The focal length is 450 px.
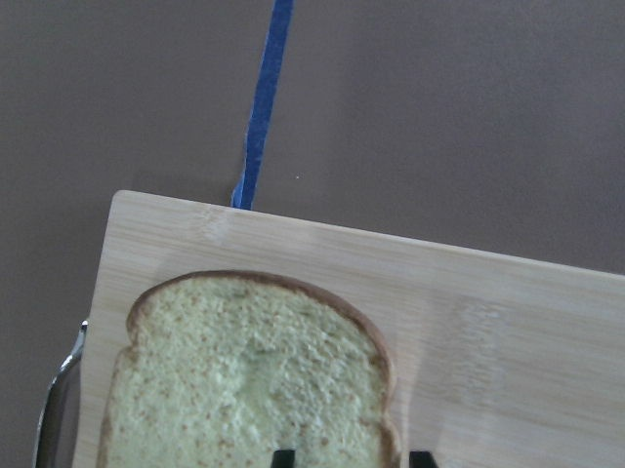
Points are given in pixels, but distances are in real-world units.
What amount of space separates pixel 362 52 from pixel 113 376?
169 millimetres

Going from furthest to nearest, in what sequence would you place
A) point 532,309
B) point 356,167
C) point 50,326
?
point 50,326
point 356,167
point 532,309

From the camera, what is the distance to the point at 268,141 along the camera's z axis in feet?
0.668

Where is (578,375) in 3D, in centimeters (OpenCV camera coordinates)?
(9.1, 4.9, 15.5)

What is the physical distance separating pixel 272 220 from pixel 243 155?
4.0cm

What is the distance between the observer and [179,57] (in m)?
0.218

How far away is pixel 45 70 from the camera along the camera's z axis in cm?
23.7

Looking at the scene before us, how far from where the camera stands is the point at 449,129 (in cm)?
18.5

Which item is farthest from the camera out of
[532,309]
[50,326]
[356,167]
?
[50,326]

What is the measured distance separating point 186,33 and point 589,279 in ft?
0.666

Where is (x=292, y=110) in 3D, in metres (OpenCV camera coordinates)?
(-0.010, -0.055, 0.202)

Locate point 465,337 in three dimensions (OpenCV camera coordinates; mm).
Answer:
(55, 38, 164)

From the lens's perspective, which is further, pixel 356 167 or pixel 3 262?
pixel 3 262

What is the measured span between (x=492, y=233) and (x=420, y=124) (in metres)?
0.053

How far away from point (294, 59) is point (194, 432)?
16.0 cm

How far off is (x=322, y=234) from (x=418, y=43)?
0.298 feet

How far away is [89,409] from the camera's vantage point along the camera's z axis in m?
0.198

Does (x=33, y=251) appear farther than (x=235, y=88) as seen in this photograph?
Yes

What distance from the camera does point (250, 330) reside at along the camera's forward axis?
162mm

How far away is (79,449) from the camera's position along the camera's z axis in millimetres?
198

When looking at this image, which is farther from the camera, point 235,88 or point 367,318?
point 235,88

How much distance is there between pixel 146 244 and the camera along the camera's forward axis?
0.198 metres

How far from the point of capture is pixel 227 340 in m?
0.164
